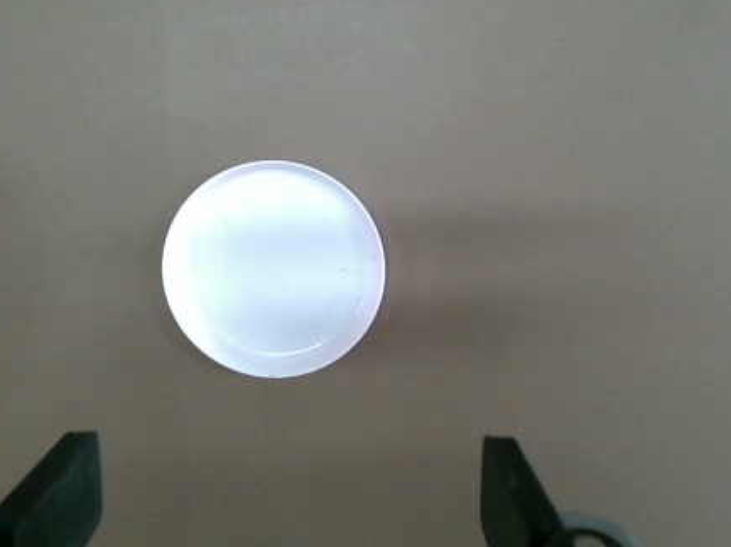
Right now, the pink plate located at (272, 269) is 40 cm from the gripper tips.
